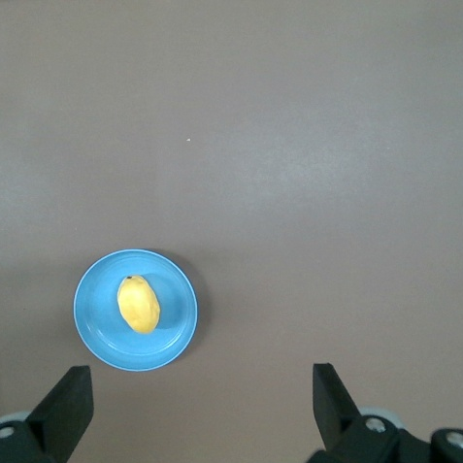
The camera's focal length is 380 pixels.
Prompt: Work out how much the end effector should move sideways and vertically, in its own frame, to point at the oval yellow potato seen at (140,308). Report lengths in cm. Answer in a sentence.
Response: In gripper coordinates, pointing the fingers straight at the oval yellow potato seen at (140,308) calls for a shift of 11.2 centimeters to the left and 9.1 centimeters down.

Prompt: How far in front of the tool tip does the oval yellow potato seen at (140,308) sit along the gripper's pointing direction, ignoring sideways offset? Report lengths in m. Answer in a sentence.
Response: The forward distance from the fingertips along the gripper's pointing direction to the oval yellow potato seen at (140,308) is 0.374 meters.

